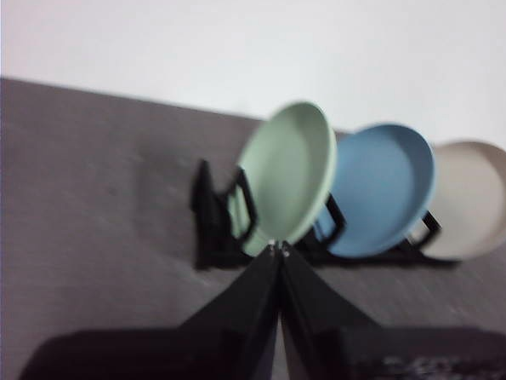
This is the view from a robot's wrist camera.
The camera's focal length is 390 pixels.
(1) Does the end effector need a leftward or rightward shift to align with the green plate located at (287, 171)? Use a full sentence.
Solution: The green plate located at (287, 171) is positioned to the gripper's right.
(2) Does the rack located at (213, 227) lie closer than 100 millimetres to the tips of the claw? Return a boolean.
Solution: False
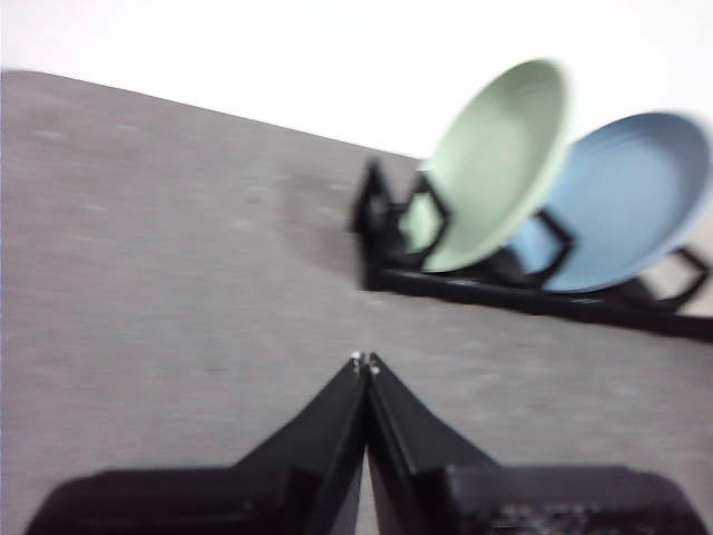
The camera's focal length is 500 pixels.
(3) Does the end effector need a leftward or rightward shift to align with the green plate located at (498, 163)? Use a full sentence.
Solution: The green plate located at (498, 163) is positioned to the gripper's right.
